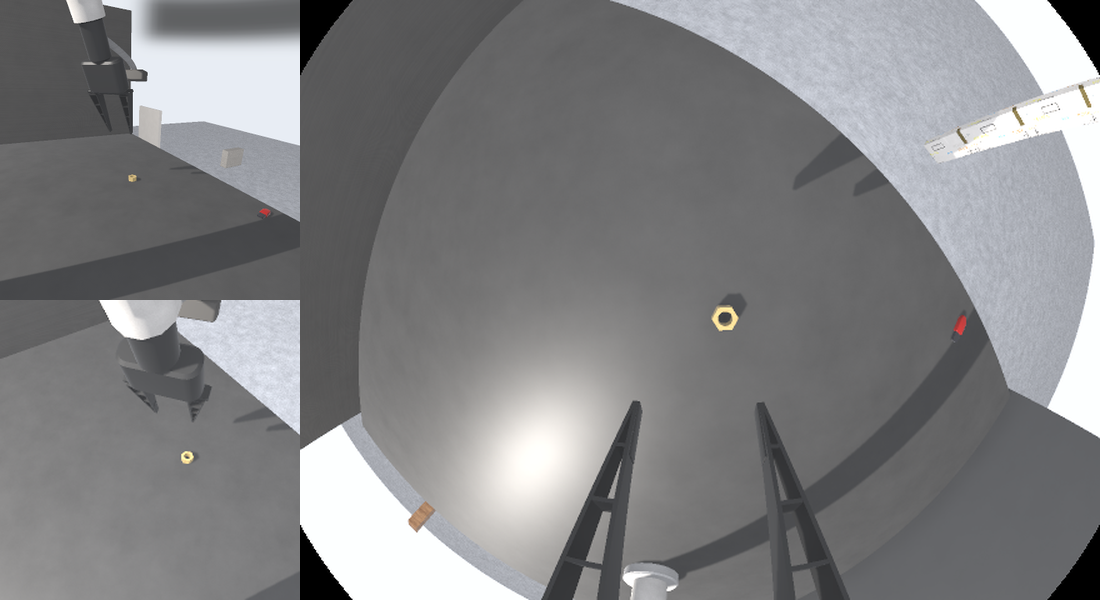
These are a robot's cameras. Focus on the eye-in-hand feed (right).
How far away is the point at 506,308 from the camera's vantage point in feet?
0.789

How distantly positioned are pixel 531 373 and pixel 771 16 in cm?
175.1

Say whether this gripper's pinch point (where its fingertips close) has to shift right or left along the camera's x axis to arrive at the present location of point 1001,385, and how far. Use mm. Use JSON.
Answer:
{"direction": "right", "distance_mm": 524}

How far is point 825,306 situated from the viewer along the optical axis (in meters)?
0.247

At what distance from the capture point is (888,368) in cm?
25.9

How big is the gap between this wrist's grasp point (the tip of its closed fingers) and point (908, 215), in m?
0.283

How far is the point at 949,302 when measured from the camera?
0.251 meters

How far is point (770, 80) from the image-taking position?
0.697 ft

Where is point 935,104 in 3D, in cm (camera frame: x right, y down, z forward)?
(139.0, -115.4, 98.4)

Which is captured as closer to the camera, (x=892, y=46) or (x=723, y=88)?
(x=723, y=88)

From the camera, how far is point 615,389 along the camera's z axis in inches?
10.03

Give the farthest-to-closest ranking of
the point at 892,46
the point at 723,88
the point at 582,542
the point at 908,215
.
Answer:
the point at 892,46 → the point at 908,215 → the point at 723,88 → the point at 582,542

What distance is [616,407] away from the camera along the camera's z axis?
25.8cm

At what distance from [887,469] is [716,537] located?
25.2cm

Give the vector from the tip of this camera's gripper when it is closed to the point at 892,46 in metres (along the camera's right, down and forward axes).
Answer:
(1.144, -1.548, 0.801)

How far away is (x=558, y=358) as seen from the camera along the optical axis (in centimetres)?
24.9

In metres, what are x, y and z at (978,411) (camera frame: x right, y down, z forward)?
(0.455, 0.183, 0.282)

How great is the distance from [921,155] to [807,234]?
150.6 centimetres

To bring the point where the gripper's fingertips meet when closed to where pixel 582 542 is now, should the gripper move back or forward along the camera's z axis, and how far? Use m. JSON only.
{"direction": "back", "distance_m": 0.056}

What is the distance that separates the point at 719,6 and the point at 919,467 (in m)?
1.870

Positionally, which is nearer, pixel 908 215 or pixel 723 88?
pixel 723 88

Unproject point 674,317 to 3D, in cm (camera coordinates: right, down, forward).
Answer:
(-2.2, 1.6, 24.5)

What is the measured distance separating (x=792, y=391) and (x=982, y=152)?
7.211 feet

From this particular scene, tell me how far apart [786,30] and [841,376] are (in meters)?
1.609

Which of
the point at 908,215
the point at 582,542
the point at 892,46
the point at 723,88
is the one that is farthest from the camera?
the point at 892,46

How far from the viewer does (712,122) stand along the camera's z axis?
220 mm
